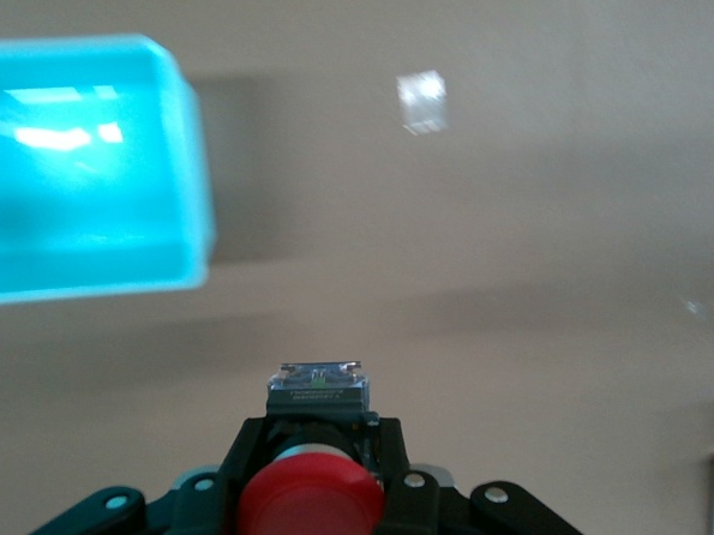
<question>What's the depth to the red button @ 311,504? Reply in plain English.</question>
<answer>The red button @ 311,504 sits about 0.113 metres away.</answer>
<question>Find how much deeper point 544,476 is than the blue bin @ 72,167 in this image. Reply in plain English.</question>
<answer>Just about 0.096 metres.</answer>
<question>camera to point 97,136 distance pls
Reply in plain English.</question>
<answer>0.261 metres from the camera.</answer>
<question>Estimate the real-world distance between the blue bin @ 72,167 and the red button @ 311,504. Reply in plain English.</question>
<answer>Roughly 0.244 metres.</answer>
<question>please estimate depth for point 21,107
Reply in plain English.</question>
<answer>Somewhere near 0.252 metres.</answer>
